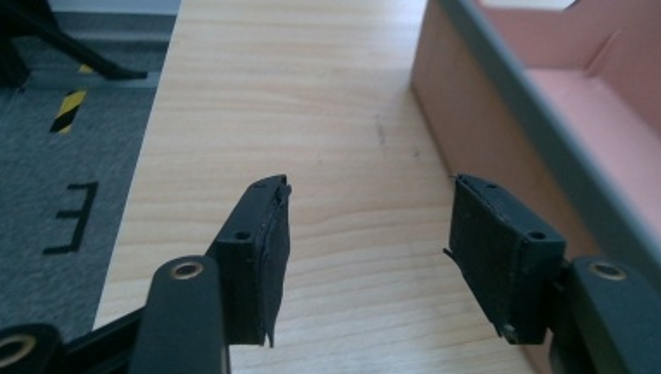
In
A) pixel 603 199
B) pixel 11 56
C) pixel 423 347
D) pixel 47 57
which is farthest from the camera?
pixel 47 57

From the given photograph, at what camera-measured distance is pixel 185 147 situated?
228mm

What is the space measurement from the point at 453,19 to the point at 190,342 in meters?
0.203

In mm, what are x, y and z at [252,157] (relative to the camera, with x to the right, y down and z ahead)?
(-47, -18, 228)

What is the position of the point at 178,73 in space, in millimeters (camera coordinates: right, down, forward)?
(-112, -84, 275)

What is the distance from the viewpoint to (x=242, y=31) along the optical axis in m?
0.320

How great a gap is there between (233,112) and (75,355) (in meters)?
0.209

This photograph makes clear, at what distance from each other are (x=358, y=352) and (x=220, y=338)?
4.87 inches

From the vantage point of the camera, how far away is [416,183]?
0.750 feet

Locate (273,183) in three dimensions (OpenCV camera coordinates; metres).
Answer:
(-0.015, -0.001, 0.096)

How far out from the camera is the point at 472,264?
9.1 centimetres

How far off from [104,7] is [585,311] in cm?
156.0

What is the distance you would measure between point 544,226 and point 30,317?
890 mm

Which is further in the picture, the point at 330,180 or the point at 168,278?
the point at 330,180

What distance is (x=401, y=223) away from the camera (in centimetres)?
20.8

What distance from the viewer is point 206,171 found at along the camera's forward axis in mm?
217

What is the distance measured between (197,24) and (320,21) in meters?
0.109

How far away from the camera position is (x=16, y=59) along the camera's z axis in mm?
1059

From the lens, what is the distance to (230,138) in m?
0.236

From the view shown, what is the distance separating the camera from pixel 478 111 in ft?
0.627

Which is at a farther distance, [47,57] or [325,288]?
[47,57]

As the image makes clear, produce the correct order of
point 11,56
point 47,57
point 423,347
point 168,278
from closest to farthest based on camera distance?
point 168,278, point 423,347, point 11,56, point 47,57
